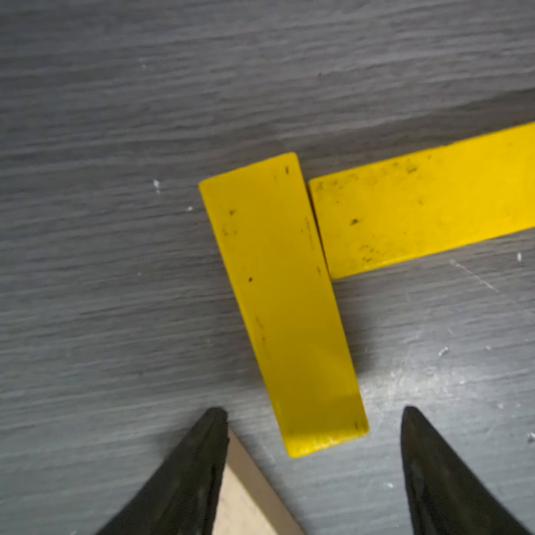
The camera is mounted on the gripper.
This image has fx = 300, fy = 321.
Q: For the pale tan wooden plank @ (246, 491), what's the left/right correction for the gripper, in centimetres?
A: 2.0 cm left
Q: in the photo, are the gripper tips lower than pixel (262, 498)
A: no
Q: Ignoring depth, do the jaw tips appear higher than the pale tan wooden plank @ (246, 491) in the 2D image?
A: yes
